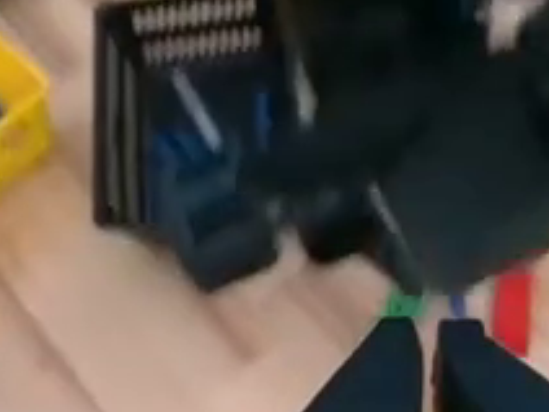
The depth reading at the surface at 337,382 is 8.4 cm.
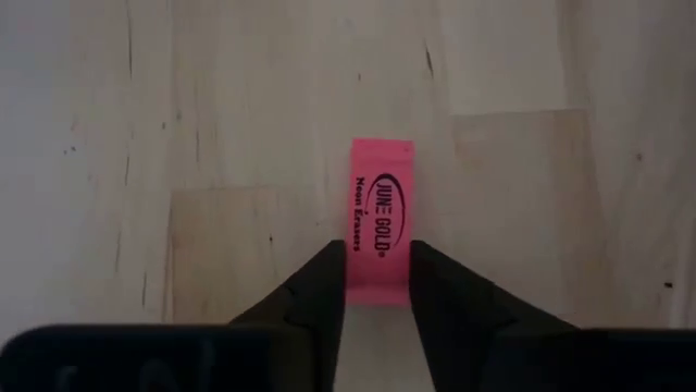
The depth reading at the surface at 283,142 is 11.3 cm.
